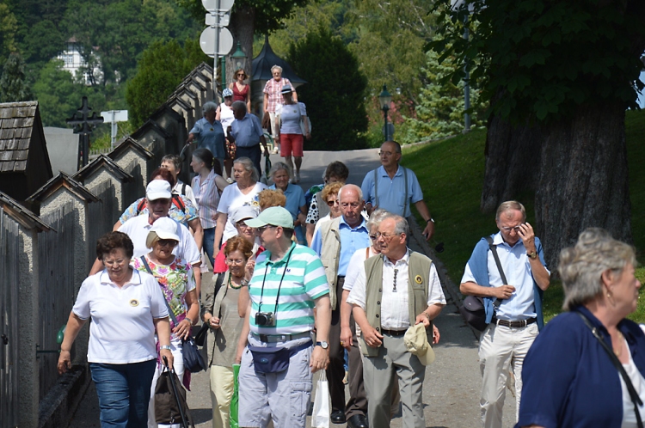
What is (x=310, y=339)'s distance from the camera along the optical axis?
10.8m

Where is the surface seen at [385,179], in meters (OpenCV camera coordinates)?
(0.59, -0.33, 16.81)

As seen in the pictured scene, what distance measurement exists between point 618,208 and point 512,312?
31.7 ft

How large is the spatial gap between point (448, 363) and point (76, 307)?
21.3ft

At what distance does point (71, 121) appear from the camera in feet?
163

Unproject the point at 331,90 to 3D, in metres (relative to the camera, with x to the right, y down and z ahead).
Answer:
(0.39, -5.38, 77.90)

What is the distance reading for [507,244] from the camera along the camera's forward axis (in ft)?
39.1

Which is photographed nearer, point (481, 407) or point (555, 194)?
point (481, 407)

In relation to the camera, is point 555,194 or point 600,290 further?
point 555,194

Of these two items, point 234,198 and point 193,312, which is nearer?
point 193,312

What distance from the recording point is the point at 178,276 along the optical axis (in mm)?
12239

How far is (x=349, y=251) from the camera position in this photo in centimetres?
1381

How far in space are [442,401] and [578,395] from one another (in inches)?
350

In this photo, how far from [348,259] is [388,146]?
3139mm

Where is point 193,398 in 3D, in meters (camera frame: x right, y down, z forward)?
(-1.12, 1.59, 15.41)

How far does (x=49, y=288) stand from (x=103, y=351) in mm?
3624

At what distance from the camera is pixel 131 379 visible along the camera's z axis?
1114 centimetres

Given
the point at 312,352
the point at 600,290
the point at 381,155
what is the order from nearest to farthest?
the point at 600,290 < the point at 312,352 < the point at 381,155

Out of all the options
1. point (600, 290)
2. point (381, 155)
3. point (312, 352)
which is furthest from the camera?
point (381, 155)

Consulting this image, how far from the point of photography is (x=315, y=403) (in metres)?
10.7

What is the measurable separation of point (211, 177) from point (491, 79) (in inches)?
158

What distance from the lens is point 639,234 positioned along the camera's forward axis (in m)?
23.0

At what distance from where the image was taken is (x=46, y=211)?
627 inches
